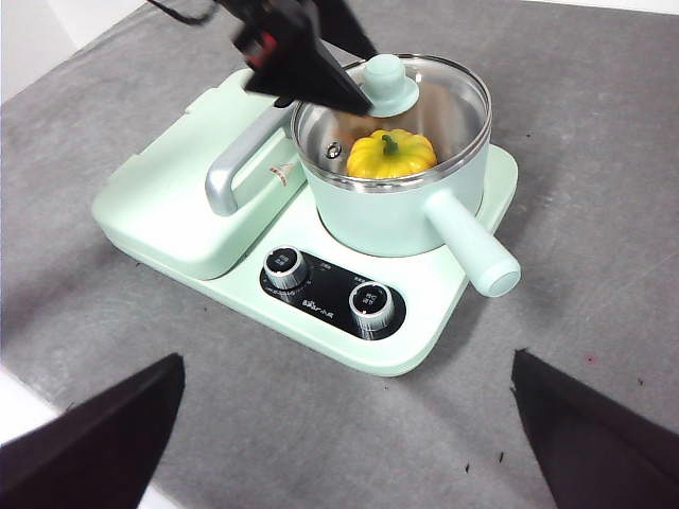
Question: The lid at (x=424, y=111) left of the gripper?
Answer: No

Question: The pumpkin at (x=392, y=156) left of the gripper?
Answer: No

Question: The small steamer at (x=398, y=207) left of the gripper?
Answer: No

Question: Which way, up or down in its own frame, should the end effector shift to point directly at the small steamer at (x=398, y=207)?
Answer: down

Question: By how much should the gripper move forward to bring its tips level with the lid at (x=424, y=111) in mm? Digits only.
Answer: 318

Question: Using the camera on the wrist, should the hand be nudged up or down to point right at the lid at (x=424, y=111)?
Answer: up

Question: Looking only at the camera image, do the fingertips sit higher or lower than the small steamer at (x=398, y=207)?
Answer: Lower

